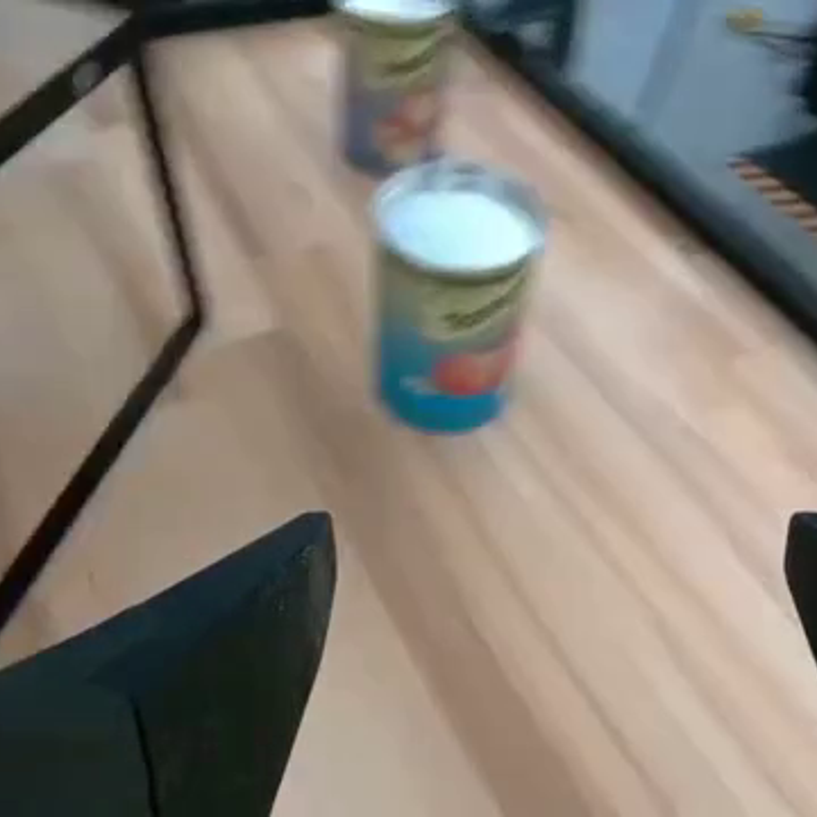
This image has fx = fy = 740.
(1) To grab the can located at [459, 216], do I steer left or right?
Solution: Left
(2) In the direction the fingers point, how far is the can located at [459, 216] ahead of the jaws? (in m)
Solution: 0.20 meters
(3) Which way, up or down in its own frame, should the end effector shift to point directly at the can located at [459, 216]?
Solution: Up
